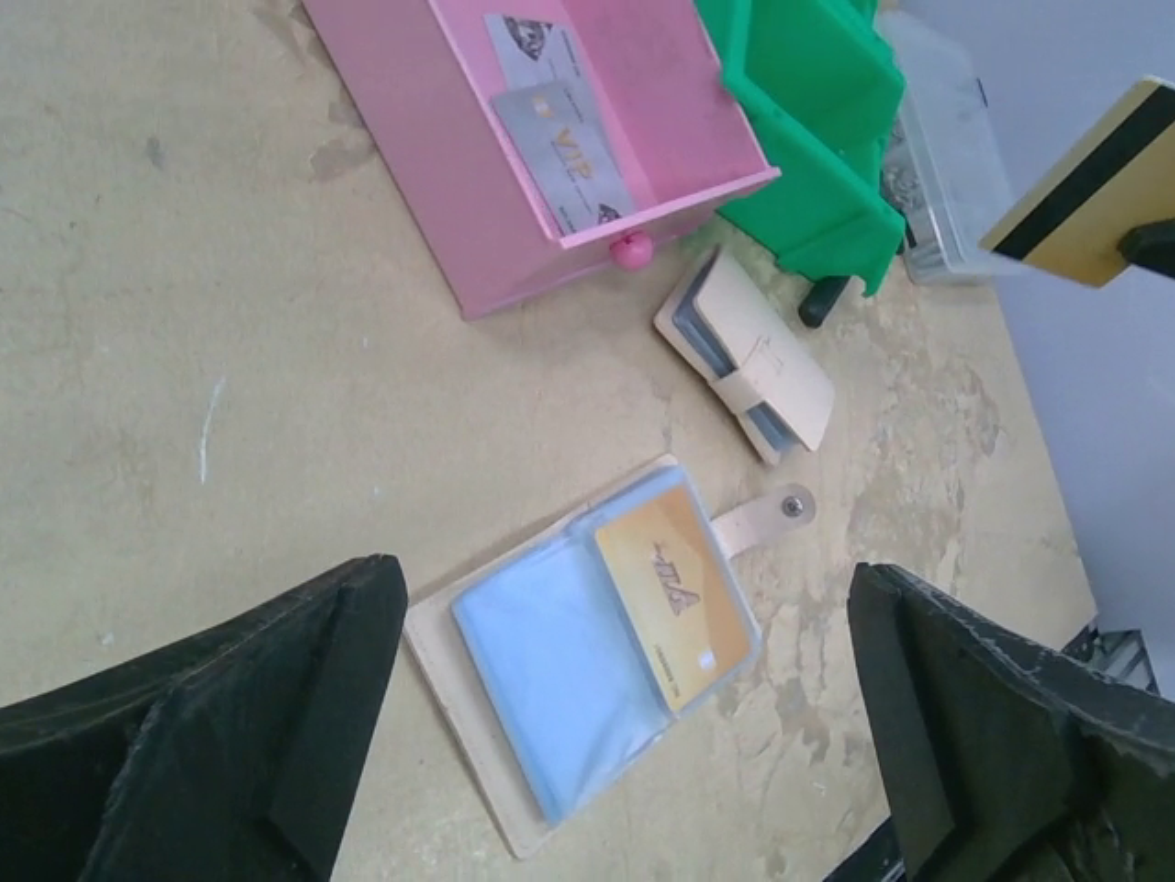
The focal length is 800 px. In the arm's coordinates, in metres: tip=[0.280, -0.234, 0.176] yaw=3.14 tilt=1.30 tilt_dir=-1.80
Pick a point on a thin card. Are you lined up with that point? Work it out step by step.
Thin card: pixel (537, 50)
Where the gripper would land, going straight down: (328, 657)
Gap right in the picture ~ 0.048 m
Gap up in the picture ~ 0.294 m
Picture right, in the arm's axes = (cos(yaw), sin(yaw)) = (cos(3.14), sin(3.14)) = (-1.000, 0.002)
Picture up, in the arm's axes = (-sin(yaw), cos(yaw)) = (-0.002, -1.000)
Move = gap right * picture right + gap up * picture up = 0.048 * (-1.000, 0.002) + 0.294 * (-0.002, -1.000) = (-0.049, -0.294) m
Goal = tip + move = (0.280, -0.234) + (-0.049, -0.294) = (0.231, -0.528) m
Distance to move = sqrt((-0.049)**2 + (-0.294)**2) = 0.298 m
Lined up (within 0.02 m)? 0.298 >= 0.02, so no
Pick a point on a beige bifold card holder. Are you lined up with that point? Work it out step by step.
Beige bifold card holder: pixel (720, 326)
Where the gripper would land, going straight down: (328, 657)
Gap right in the picture ~ 0.150 m
Gap up in the picture ~ 0.166 m
Picture right, in the arm's axes = (cos(yaw), sin(yaw)) = (cos(3.14), sin(3.14)) = (-1.000, 0.002)
Picture up, in the arm's axes = (-sin(yaw), cos(yaw)) = (-0.002, -1.000)
Move = gap right * picture right + gap up * picture up = 0.150 * (-1.000, 0.002) + 0.166 * (-0.002, -1.000) = (-0.150, -0.166) m
Goal = tip + move = (0.280, -0.234) + (-0.150, -0.166) = (0.130, -0.400) m
Distance to move = sqrt((-0.150)**2 + (-0.166)**2) = 0.224 m
Lined up (within 0.02 m)? 0.224 >= 0.02, so no
